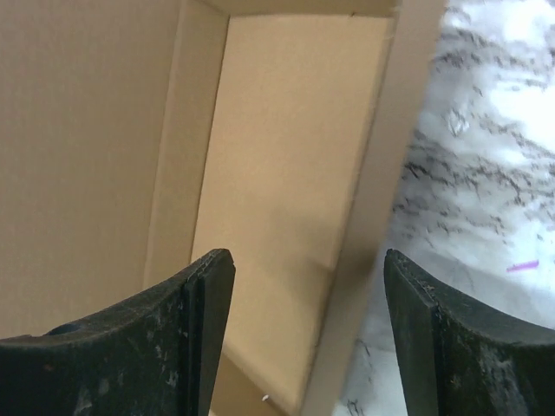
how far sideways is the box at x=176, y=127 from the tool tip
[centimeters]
7.3 cm left
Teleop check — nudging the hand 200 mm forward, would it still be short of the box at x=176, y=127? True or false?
false
